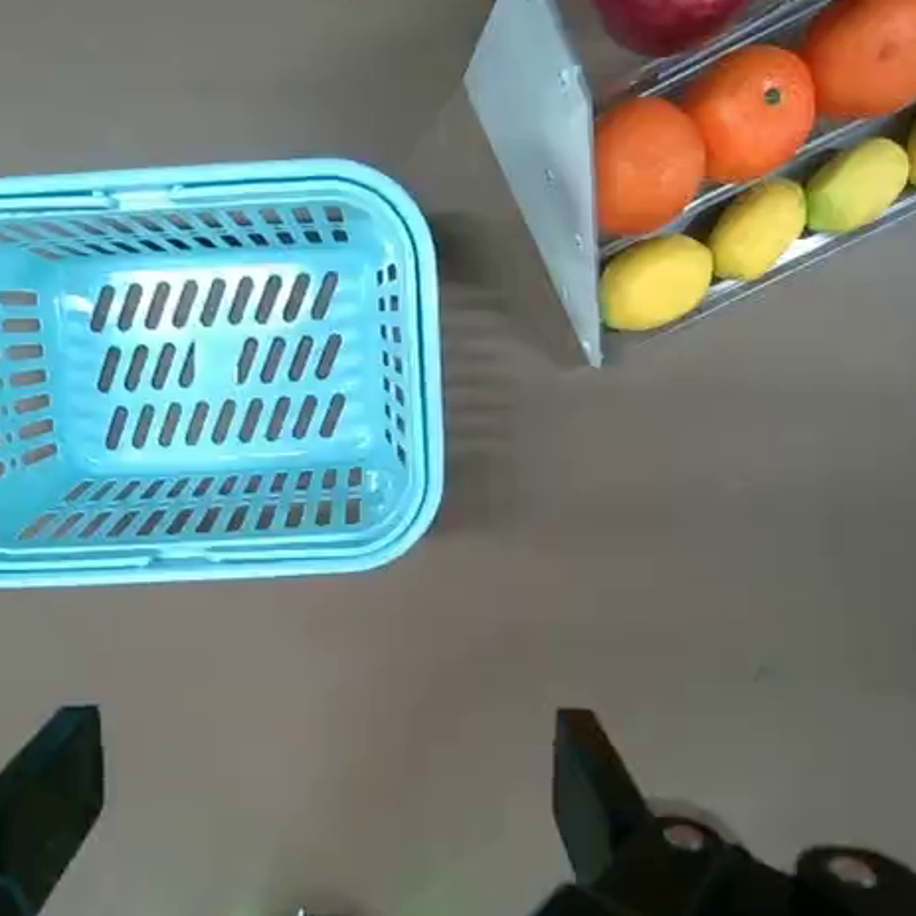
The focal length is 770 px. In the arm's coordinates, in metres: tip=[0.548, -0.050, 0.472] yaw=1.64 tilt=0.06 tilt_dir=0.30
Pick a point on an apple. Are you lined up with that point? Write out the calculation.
Apple: at (653, 20)
Spot straight below the gripper: (365, 430)
Gap right in the image ~ 0.133 m
Gap up in the image ~ 0.214 m
Image right, in the arm's axes = (cos(yaw), sin(yaw)) = (cos(1.64), sin(1.64)) = (-0.069, 0.998)
Image up, in the arm's axes = (-sin(yaw), cos(yaw)) = (-0.998, -0.069)
Move = gap right * image right + gap up * image up = 0.133 * (-0.069, 0.998) + 0.214 * (-0.998, -0.069) = (-0.223, 0.118) m
Target = tip + move = (0.548, -0.050) + (-0.223, 0.118) = (0.325, 0.068) m
Distance to move = sqrt((-0.223)**2 + 0.118**2) = 0.252 m
Lined up (within 0.02 m)? 0.252 >= 0.02, so no
